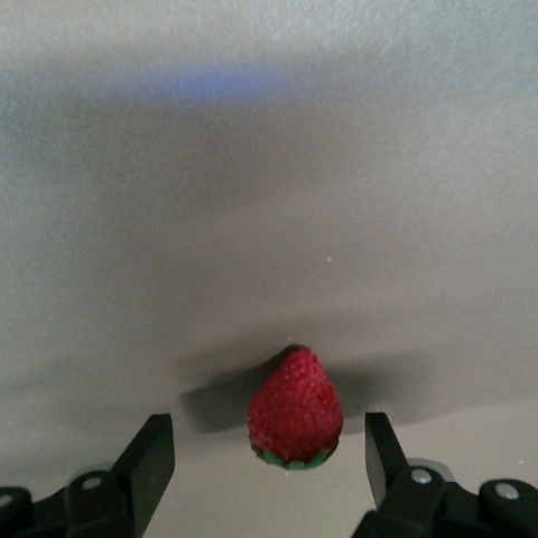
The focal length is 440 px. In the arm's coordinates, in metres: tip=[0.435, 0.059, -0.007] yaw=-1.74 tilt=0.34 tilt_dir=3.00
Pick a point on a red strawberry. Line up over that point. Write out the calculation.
Red strawberry: at (296, 419)
Where the gripper would land: (269, 425)
Gap right in the picture ≈ 0.010 m
Gap up in the picture ≈ 0.024 m
Picture right, in the arm's axes = (cos(yaw), sin(yaw)) = (cos(-1.74), sin(-1.74)) = (-0.168, -0.986)
Picture up, in the arm's axes = (-sin(yaw), cos(yaw)) = (0.986, -0.168)
Move = gap right · picture right + gap up · picture up = 0.010 · (-0.168, -0.986) + 0.024 · (0.986, -0.168) = (0.022, -0.014) m
New position = tip + move = (0.435, 0.059) + (0.022, -0.014) = (0.457, 0.045) m
Distance to move = √(0.022² + (-0.014)²) = 0.026 m
Lined up to begin with (within 0.02 m)? 0.026 ≥ 0.02, so no
